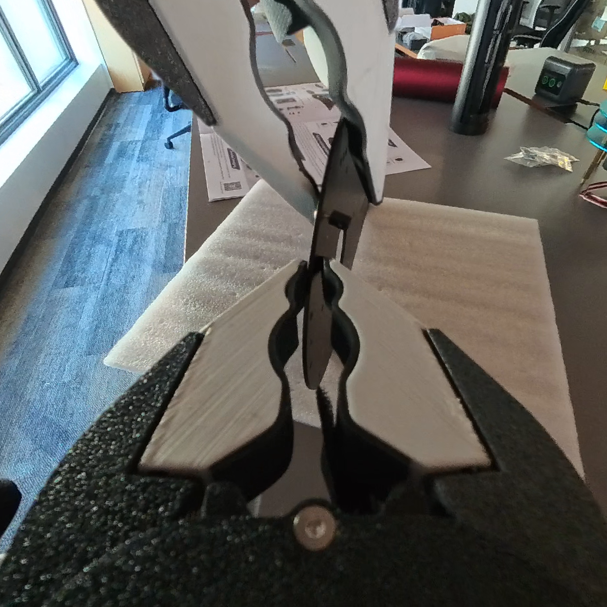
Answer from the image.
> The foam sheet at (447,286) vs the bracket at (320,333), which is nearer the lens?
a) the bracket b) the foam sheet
a) the bracket
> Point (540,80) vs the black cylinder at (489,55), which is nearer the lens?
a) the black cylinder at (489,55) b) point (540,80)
a) the black cylinder at (489,55)
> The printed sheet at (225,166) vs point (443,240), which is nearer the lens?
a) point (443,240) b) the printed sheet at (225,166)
a) point (443,240)
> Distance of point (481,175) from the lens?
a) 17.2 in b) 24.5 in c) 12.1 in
a) 17.2 in
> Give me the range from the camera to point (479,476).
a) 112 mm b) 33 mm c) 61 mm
c) 61 mm
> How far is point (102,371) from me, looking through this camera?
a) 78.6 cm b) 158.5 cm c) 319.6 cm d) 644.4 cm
b) 158.5 cm
